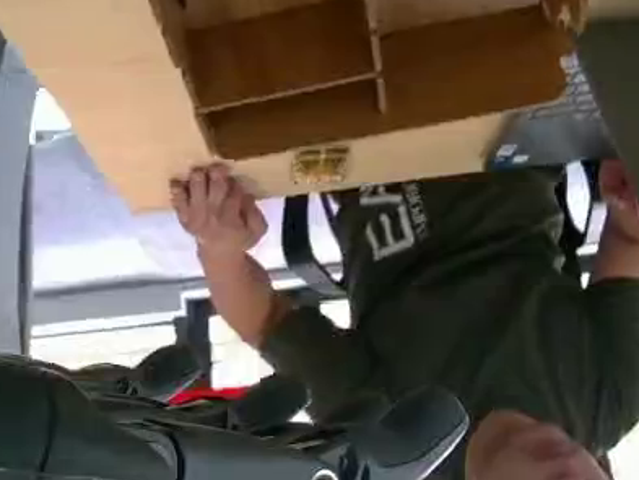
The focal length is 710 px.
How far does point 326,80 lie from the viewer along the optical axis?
0.363 meters

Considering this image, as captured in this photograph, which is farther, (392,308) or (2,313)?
(2,313)

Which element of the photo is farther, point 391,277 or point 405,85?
point 391,277

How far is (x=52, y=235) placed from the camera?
2971mm

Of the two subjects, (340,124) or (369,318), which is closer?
(340,124)

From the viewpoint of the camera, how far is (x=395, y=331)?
1.048 m

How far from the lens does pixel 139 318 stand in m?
3.864

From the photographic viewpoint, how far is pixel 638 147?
1.590 ft

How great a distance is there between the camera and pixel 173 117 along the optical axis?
613 mm

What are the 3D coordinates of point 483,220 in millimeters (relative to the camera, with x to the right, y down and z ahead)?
(243, -30, 1069)

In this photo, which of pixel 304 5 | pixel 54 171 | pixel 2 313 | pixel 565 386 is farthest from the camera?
pixel 54 171

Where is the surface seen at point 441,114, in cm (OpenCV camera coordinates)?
(6.4, -6.7, 37.7)

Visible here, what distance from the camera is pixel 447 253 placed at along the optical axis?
107.1 centimetres

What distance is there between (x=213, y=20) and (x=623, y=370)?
2.744 feet

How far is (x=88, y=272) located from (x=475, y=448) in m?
2.961

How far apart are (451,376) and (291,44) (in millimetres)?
725

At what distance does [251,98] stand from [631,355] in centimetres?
82.4

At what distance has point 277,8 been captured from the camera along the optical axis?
0.380 metres

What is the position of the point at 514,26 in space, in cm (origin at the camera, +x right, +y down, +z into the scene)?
(10.6, -11.7, 39.0)

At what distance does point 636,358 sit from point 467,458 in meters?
0.279

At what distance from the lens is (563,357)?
3.316 ft

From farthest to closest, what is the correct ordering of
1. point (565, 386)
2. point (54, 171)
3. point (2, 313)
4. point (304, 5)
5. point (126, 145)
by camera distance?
point (54, 171) > point (2, 313) > point (565, 386) > point (126, 145) > point (304, 5)

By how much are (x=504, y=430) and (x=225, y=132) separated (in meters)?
0.700
